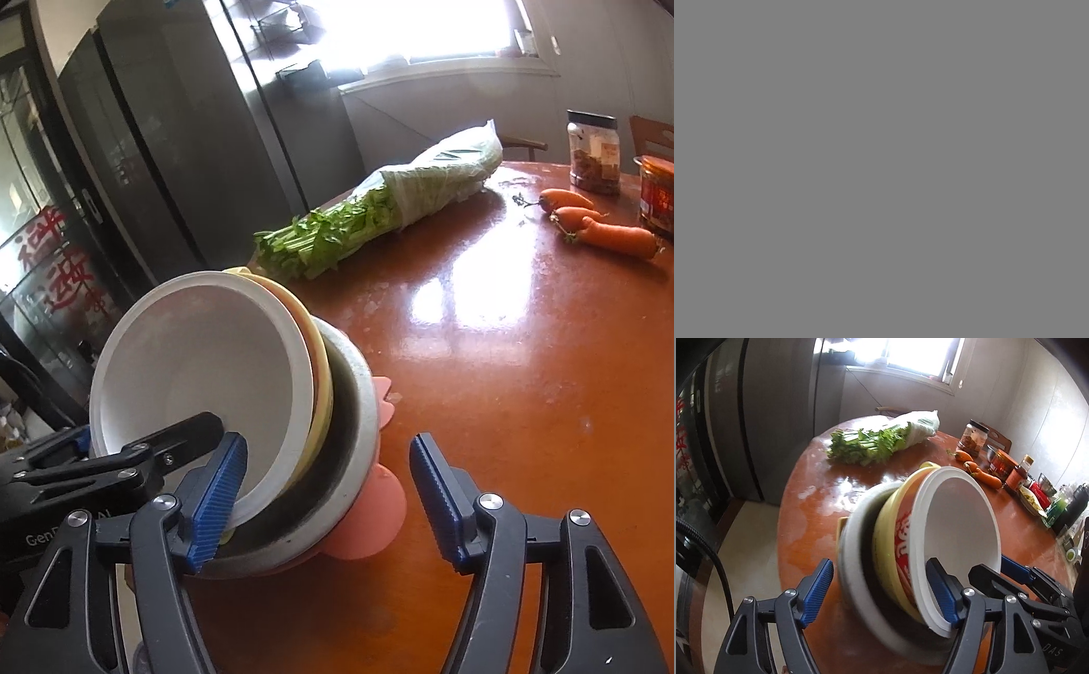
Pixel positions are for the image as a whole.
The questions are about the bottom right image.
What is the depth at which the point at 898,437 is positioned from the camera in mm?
285

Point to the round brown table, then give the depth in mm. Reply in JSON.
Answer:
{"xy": [820, 503], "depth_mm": 206}

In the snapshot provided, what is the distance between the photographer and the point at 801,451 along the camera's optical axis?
736mm

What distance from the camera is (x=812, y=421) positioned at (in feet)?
2.197

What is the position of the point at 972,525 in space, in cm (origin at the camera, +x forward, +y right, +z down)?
(12.6, 8.3, 0.7)

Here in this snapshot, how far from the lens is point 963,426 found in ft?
3.786

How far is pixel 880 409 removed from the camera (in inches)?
38.33

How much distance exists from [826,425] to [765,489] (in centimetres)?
64.9

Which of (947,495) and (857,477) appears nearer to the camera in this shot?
(947,495)

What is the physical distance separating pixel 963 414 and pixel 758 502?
197.4cm

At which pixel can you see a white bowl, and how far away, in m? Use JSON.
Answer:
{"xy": [962, 524], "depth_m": 0.130}

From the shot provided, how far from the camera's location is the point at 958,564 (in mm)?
131

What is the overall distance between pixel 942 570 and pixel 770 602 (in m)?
0.105

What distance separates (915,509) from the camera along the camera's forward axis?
7.6 cm

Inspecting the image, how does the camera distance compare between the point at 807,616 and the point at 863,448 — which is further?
the point at 863,448

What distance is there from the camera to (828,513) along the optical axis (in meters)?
0.199

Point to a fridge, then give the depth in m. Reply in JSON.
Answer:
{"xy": [761, 423], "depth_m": 0.568}

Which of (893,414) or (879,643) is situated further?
(893,414)

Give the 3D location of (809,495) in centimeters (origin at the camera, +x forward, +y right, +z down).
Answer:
(21.1, -10.4, -3.4)

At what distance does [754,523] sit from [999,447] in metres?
2.175
